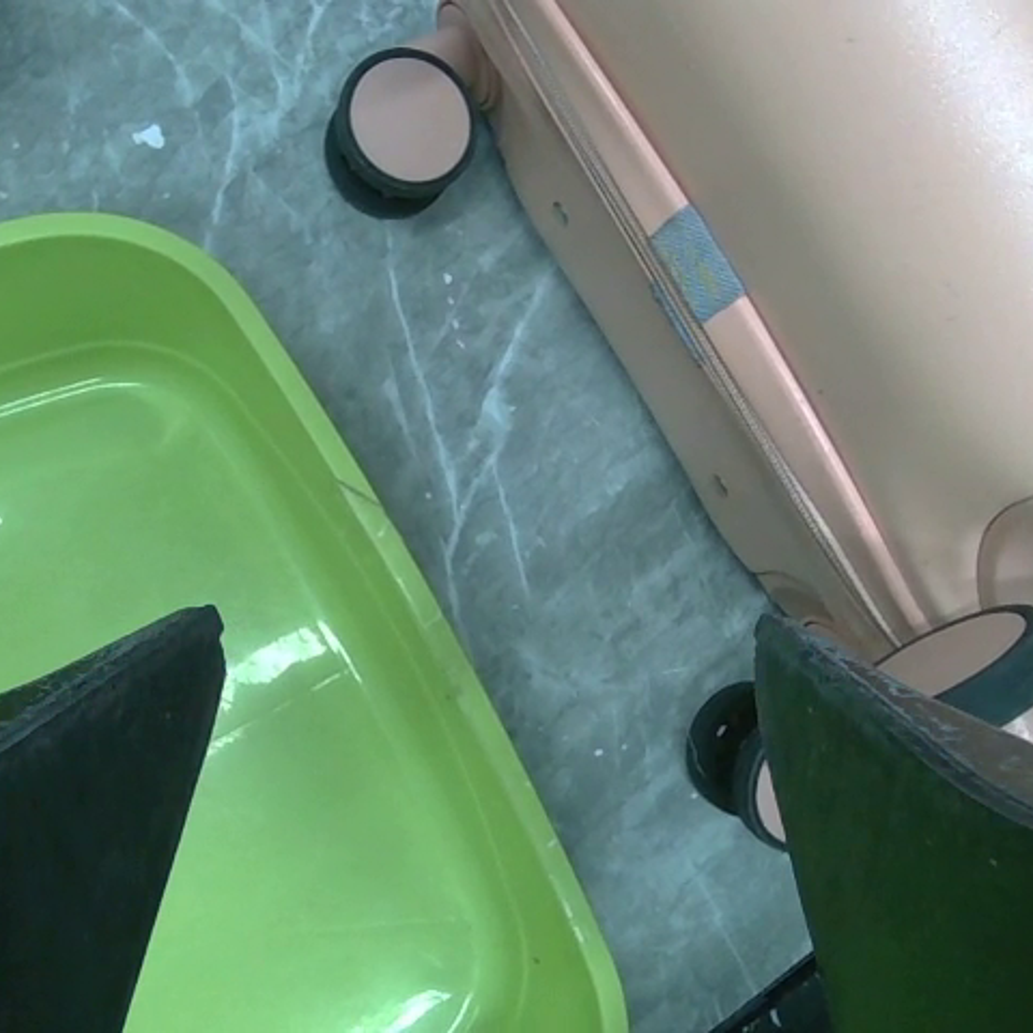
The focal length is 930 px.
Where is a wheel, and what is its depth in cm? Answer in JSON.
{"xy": [399, 128], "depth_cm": 35.5}
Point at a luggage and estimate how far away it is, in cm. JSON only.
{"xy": [995, 252], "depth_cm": 20.4}
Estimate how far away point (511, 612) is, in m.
0.382
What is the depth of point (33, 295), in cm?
31.4
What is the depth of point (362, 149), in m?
0.351
